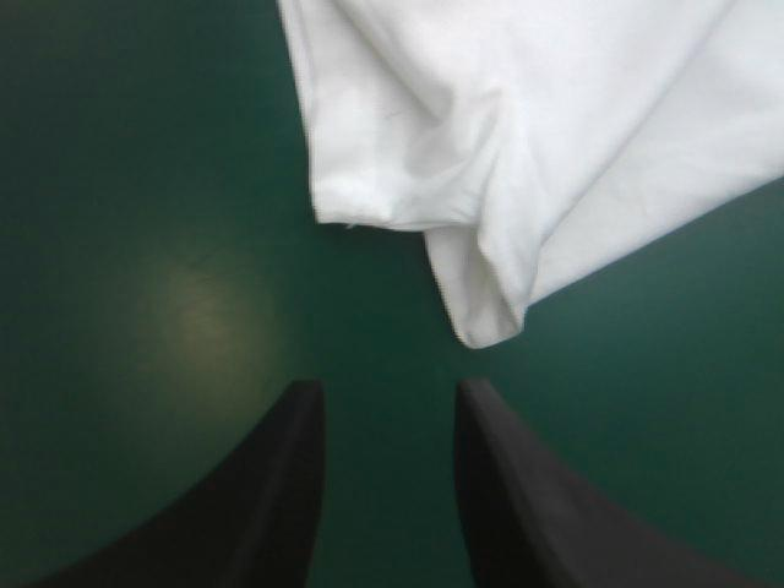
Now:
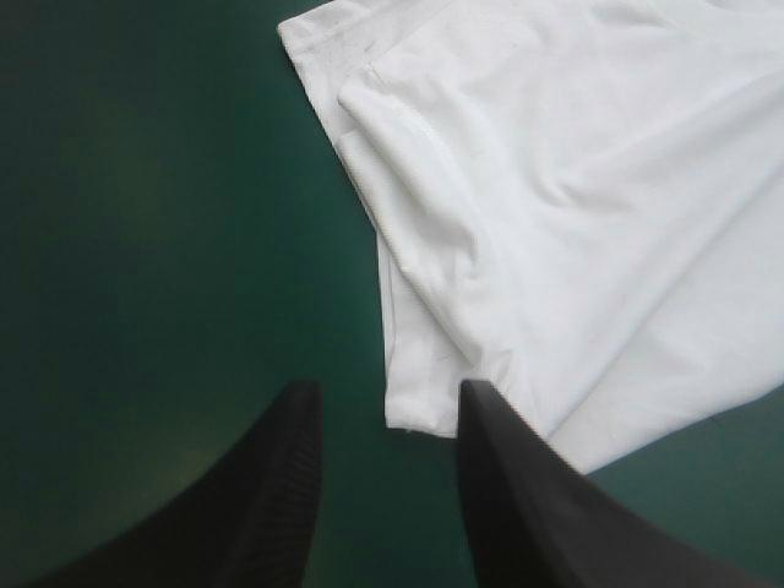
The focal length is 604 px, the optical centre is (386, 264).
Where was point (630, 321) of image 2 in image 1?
[693, 26]
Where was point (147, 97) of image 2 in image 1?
out of view
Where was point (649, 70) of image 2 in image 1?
out of view
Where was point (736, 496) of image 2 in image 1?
out of view
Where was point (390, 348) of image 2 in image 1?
[309, 104]
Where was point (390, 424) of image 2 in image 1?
[322, 218]
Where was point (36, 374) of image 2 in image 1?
out of view
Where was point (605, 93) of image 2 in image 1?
out of view
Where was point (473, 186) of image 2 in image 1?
out of view
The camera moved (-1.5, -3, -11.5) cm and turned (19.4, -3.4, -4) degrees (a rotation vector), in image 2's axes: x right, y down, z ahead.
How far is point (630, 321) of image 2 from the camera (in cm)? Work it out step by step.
Match in image 1: (693, 26)
Lens distortion: small
Corrected for the turn = (693, 26) rotated by (-19.4, 3.4, 4) degrees = (726, 260)
Shift in x = 726 - 630 = 96 px
Pixels from centre = 726 - 386 = 340 px
Depth = (focal length × move right - pixels from centre × move ahead) / shift = (604 × (-1.5) - 340 × (-11.5)) / 96 = (-906 - (-3910)) / 96 = 3004 / 96 = 31.3 cm
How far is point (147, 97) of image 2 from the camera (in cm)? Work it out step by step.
Match in image 1: out of view, so can't triangulate
Depth ≈ 39.2 cm
